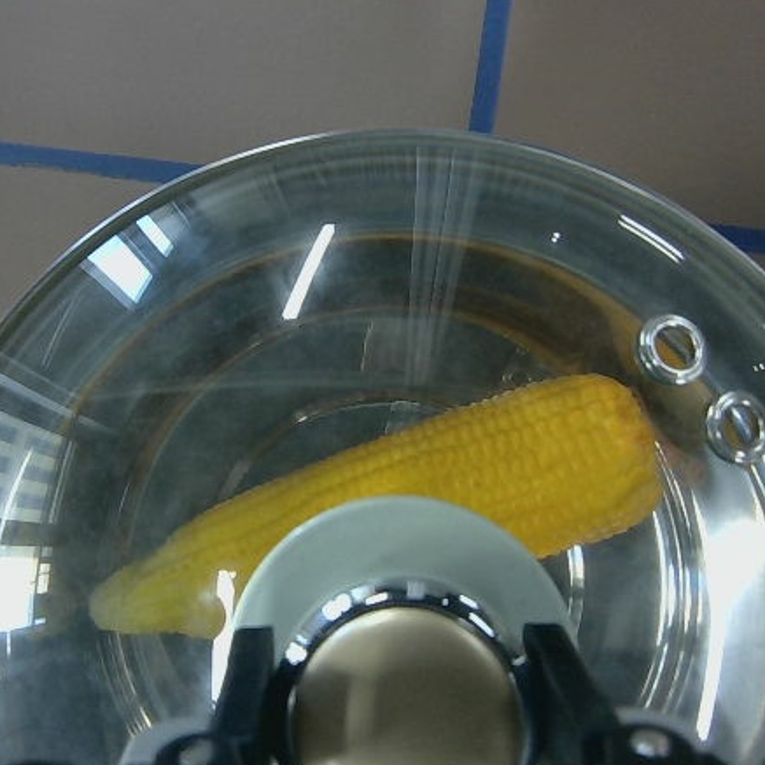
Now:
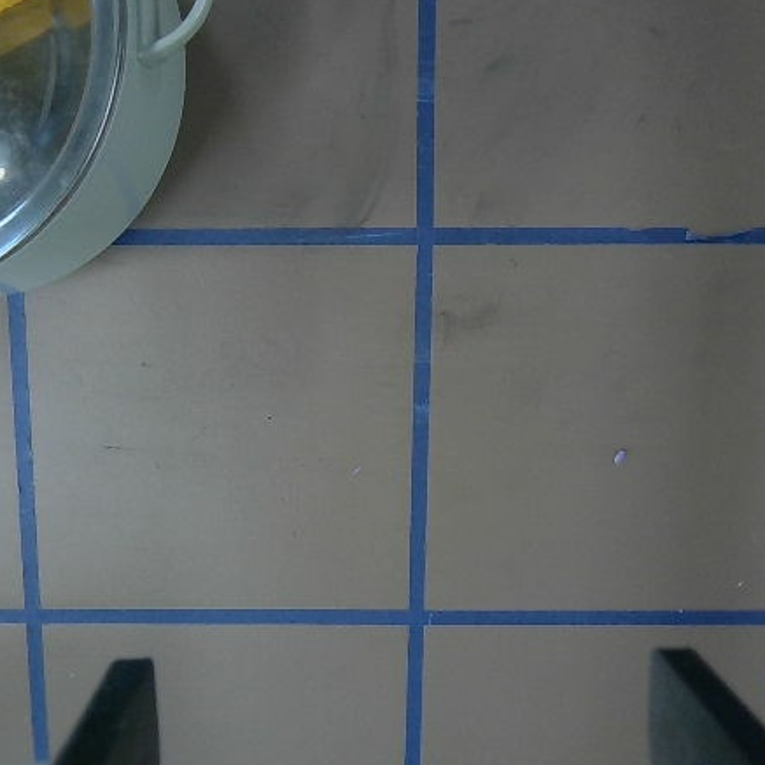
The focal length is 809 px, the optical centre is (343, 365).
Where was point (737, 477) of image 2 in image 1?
out of view
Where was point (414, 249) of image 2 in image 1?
out of view
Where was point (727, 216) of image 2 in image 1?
out of view
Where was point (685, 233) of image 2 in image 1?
out of view
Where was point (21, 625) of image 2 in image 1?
out of view
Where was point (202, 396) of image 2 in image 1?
out of view
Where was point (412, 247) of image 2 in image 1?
out of view
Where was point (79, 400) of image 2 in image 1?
out of view
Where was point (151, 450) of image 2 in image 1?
out of view
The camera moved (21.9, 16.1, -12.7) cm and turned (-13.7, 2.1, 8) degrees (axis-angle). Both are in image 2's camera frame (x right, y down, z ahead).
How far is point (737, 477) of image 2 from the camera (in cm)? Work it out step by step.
In image 1: out of view, so can't triangulate
Estimated depth ≈ 49.3 cm
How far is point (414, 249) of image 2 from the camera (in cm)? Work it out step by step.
In image 1: out of view, so can't triangulate
Estimated depth ≈ 47.3 cm
